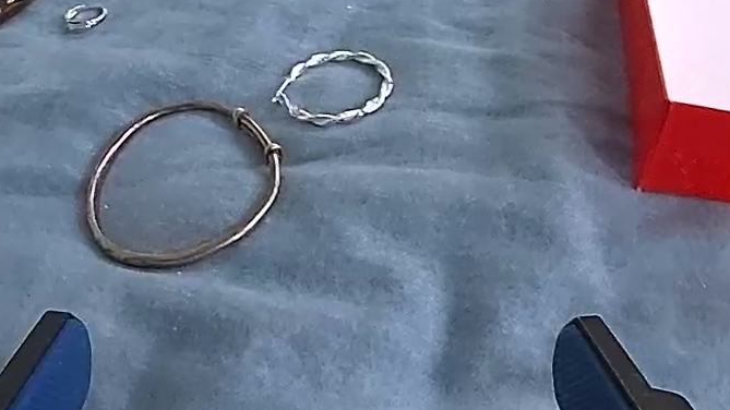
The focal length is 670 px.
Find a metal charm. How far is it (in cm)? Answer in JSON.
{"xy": [346, 117], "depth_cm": 23.1}
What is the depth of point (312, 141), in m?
0.226
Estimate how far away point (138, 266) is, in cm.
20.2
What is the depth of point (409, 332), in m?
0.176
